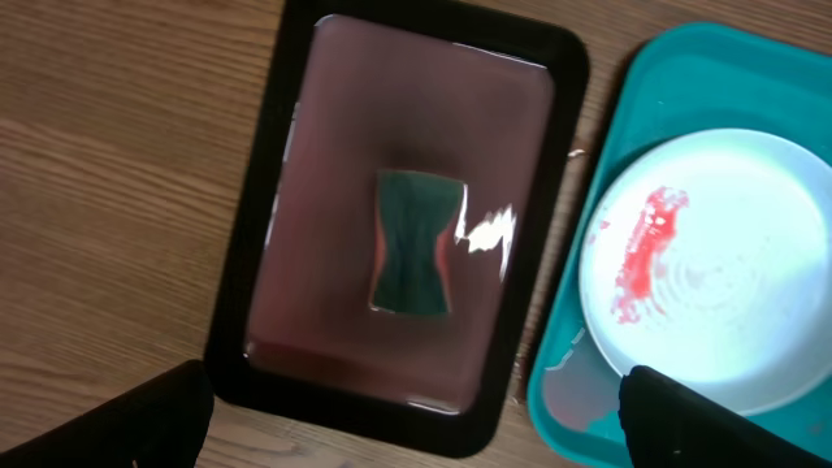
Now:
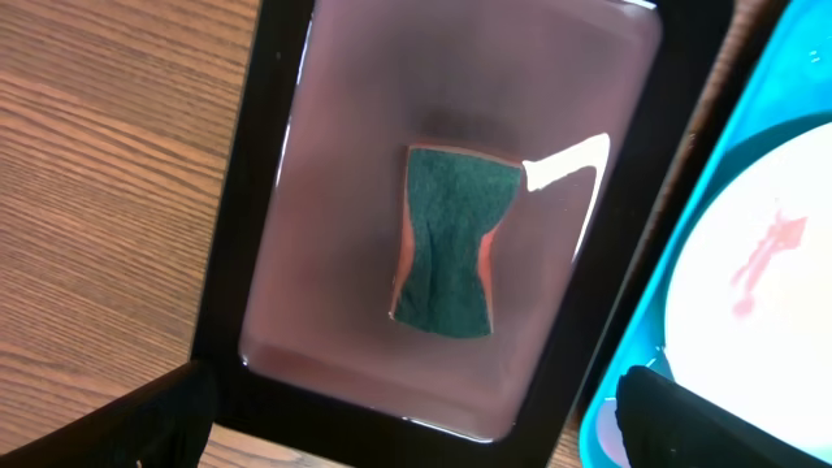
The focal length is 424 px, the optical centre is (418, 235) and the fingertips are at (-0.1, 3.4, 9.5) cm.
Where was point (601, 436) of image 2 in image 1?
[548, 402]
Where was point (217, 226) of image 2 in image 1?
[229, 242]
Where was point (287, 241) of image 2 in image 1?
[284, 253]
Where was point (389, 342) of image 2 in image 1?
[368, 328]
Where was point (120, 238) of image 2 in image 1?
[142, 259]
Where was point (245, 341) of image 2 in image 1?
[248, 340]
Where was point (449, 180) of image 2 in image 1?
[410, 193]
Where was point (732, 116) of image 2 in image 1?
[607, 140]
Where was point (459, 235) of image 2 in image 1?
[419, 236]
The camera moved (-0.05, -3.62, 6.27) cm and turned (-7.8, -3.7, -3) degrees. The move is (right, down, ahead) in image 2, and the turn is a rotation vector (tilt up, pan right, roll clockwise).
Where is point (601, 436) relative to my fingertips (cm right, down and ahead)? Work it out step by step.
Match in image 1: (548, 402)
Lens distortion: small
With the camera's turn undone = (548, 402) rotated by (7.8, 3.7, 3) degrees = (565, 348)
Shift in y = 348 - 436 = -88 px
Pixels from centre = 348 - 235 = 113 px
Depth = (focal length · move down - pixels from centre · move ahead) / shift = (424 · (-3.62) - 113 · 6.27) / (-88) = (-1534.88 - 708.51) / (-88) = -2243.39 / (-88) = 25.5 cm
Right of the camera = (x - centre x) · depth / focal length = (601 - 418) · 25.5 / 424 = 11.0 cm
Down from the camera = (y - centre y) · depth / focal length = (436 - 235) · 25.5 / 424 = 12.1 cm
Offset = (right, down, depth) - fingertips = (11.0, 12.1, 25.5) - (-0.1, 3.4, 9.5) = (11.1, 8.7, 16.0) cm
Between the fingers? no
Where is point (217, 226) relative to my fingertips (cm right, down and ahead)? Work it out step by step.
Match in image 1: (229, 242)
Lens distortion: small
With the camera's turn undone = (229, 242) rotated by (7.8, 3.7, 3) degrees = (261, 176)
Shift in y = 176 - 226 = -50 px
Pixels from centre = 176 - 235 = -59 px
Depth = (focal length · move down - pixels from centre · move ahead) / shift = (424 · (-3.62) - (-59) · 6.27) / (-50) = (-1534.88 - (-369.93)) / (-50) = -1164.95 / (-50) = 23.3 cm
Right of the camera = (x - centre x) · depth / focal length = (217 - 418) · 23.3 / 424 = -11.0 cm
Down from the camera = (y - centre y) · depth / focal length = (226 - 235) · 23.3 / 424 = -0.5 cm
Offset = (right, down, depth) - fingertips = (-11.0, -0.5, 23.3) - (-0.1, 3.4, 9.5) = (-10.9, -3.9, 13.8) cm
Between the fingers? no
